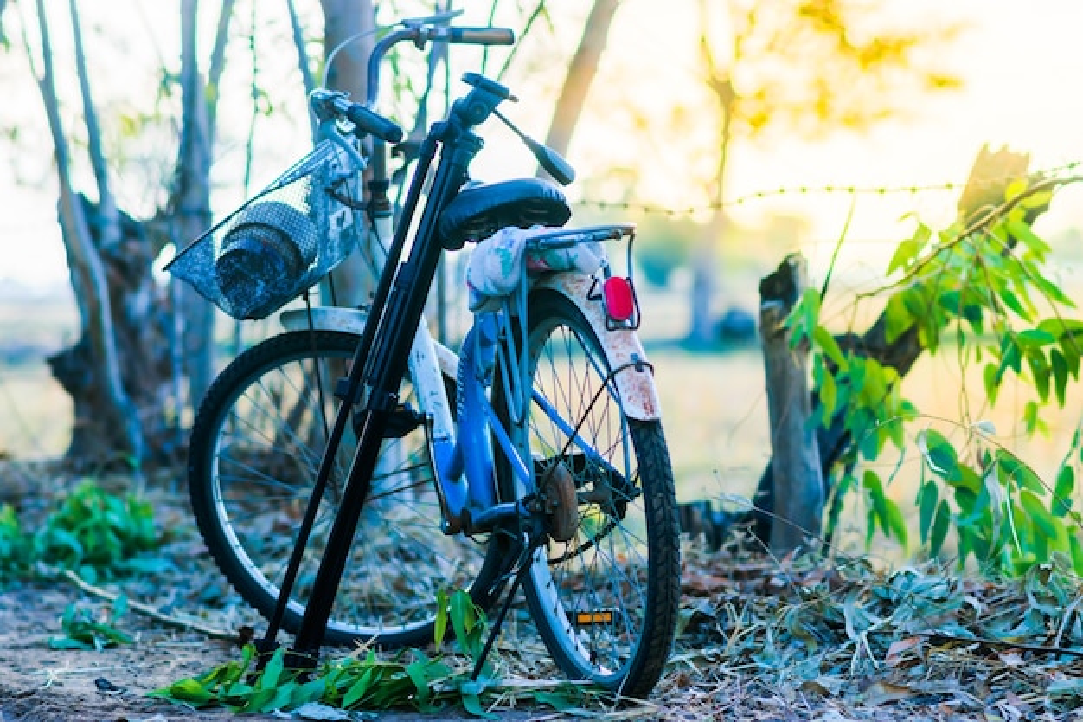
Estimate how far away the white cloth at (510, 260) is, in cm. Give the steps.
Endpoints: (467, 294), (602, 247)
True span ~ 28.7 cm
Span in the image = sqrt((602 - 467)**2 + (294 - 247)**2) = 143 px
Focal length ~ 2650 px
Depth = focal length * true span / span in the image = 2650 * 28.7 / 143 = 531.9 cm
